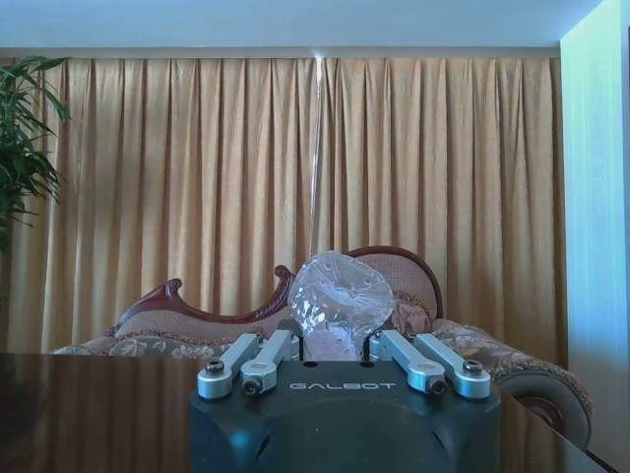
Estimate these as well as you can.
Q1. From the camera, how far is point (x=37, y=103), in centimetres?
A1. 257.9 centimetres

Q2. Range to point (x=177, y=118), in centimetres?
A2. 257.7 centimetres

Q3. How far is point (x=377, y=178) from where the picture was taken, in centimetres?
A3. 255.4 centimetres

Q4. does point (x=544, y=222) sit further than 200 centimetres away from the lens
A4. Yes

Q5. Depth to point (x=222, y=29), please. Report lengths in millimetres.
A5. 2111 millimetres

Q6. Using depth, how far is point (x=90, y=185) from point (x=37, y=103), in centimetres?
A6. 66.9 centimetres

